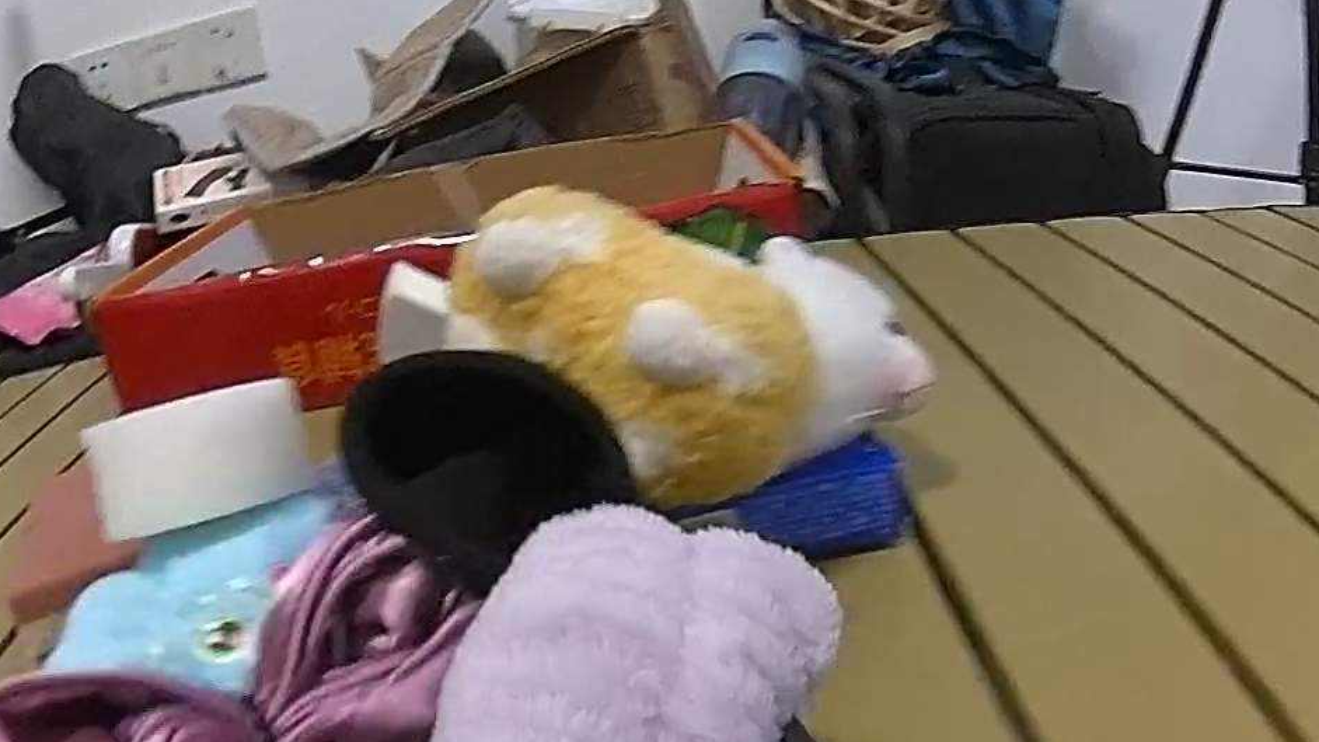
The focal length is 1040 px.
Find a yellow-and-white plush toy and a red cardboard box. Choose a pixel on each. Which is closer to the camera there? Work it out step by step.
Yellow-and-white plush toy: at (686, 349), depth ≈ 22.6 cm
Red cardboard box: at (223, 334), depth ≈ 44.3 cm
Compare the depths: 22.6 < 44.3
Answer: yellow-and-white plush toy
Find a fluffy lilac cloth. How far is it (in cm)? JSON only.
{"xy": [614, 741], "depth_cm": 10.8}
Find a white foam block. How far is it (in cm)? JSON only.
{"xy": [192, 452], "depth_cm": 24.5}
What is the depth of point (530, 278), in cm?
25.3
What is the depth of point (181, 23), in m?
1.074
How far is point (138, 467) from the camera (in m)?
0.244
